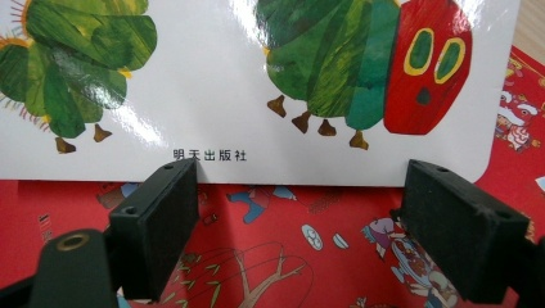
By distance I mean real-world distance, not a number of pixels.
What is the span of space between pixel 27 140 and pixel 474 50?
143mm

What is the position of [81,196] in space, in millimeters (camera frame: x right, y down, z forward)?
(-75, 17, 109)

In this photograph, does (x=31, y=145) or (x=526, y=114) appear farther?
(x=526, y=114)

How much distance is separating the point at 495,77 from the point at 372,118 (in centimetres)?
3.9

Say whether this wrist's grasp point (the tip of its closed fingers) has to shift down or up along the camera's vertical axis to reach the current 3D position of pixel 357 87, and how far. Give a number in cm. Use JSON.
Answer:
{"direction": "up", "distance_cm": 2.7}

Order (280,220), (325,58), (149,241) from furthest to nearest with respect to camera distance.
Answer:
(280,220)
(325,58)
(149,241)

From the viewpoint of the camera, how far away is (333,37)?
0.082m

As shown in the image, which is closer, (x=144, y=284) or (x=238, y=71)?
(x=144, y=284)

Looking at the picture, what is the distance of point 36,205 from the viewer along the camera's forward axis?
0.110m

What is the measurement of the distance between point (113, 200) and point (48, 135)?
0.030 meters

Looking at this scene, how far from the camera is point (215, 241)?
0.338 feet

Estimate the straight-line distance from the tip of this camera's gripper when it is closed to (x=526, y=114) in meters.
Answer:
0.110

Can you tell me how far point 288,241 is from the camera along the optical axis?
10.3cm

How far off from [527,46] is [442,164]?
12.1 centimetres

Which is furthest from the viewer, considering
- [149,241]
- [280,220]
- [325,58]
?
[280,220]

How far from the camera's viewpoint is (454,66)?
8.4 cm

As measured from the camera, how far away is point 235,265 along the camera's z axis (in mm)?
99

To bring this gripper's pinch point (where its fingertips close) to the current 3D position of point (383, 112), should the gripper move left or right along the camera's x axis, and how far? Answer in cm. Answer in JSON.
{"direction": "right", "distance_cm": 2.6}

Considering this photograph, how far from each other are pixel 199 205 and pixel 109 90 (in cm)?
5.2

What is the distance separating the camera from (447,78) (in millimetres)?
84

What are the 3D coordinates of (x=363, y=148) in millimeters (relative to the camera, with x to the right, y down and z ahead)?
(29, -2, 89)

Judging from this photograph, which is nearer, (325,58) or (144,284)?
(144,284)

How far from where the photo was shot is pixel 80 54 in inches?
3.35

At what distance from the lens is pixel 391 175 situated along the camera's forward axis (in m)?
0.090

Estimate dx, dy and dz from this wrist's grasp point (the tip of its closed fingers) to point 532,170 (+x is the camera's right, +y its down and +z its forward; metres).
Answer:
(0.098, 0.000, 0.001)

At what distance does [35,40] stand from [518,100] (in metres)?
0.192

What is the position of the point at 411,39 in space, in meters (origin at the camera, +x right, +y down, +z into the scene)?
(0.041, -0.034, 0.082)
